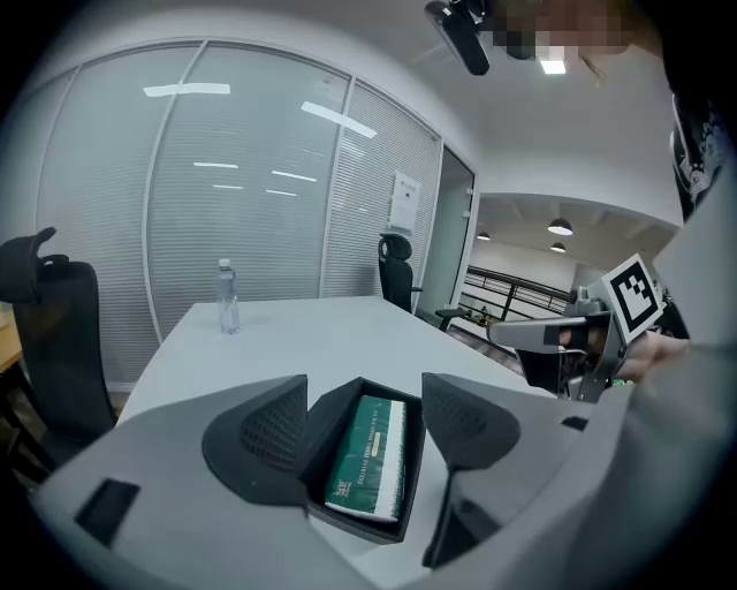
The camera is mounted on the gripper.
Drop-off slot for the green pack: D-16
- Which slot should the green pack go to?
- Slot D-16
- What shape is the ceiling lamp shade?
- The hanging lamp shades are dome-shaped.
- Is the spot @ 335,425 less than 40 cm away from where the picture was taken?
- yes
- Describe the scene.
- A white table stands in an office-like room with glass partitions, blinds and black chairs. On the table are a clear bottle and an open black box holding a green and white pack. Two dark gripper jaws are in the foreground, and another gripper with a black-and-white marker is held at the right.
